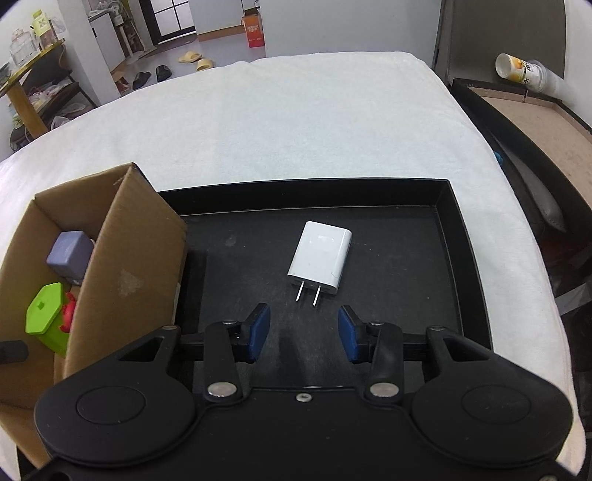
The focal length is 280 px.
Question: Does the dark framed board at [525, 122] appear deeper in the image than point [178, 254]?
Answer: Yes.

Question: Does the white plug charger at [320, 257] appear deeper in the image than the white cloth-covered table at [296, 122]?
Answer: No.

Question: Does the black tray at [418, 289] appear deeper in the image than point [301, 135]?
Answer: No.

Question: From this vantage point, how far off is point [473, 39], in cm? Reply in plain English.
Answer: The camera is separated from point [473, 39] by 38.5 centimetres.

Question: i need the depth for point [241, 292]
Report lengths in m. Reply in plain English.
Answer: Relative to the camera, point [241, 292] sits at a depth of 0.204 metres.

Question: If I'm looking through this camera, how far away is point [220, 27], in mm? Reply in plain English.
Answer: Looking through the camera, point [220, 27] is about 1813 millimetres away.

